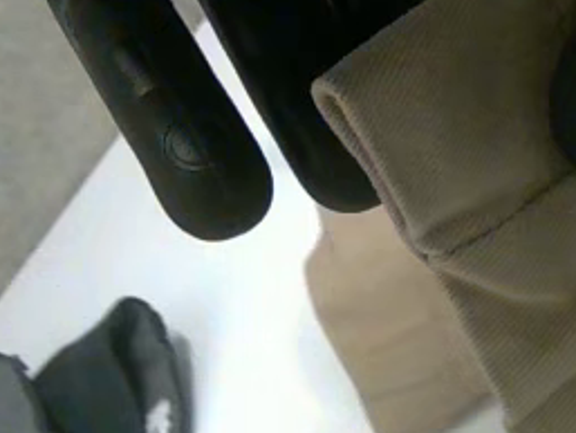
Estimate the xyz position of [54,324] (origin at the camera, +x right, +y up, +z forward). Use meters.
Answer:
(-0.141, -0.067, 0.577)

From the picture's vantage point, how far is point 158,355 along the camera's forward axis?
396 millimetres

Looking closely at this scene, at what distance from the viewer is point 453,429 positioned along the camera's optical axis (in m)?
0.274

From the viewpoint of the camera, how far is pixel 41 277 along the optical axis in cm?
65.3

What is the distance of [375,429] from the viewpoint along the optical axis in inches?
11.79

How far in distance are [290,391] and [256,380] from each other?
25 mm

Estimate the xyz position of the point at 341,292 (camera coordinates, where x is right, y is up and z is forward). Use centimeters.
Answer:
(2.2, -3.1, 35.6)

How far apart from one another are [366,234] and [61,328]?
27.0cm

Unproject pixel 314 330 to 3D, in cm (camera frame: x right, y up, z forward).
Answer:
(1.1, -4.6, 35.7)

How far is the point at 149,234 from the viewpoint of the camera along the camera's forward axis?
1.780 ft

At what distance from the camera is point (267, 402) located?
352mm

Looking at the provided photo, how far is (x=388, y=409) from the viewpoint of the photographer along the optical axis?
0.300m

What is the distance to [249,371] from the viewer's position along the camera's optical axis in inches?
14.71

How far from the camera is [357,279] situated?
35.3 cm
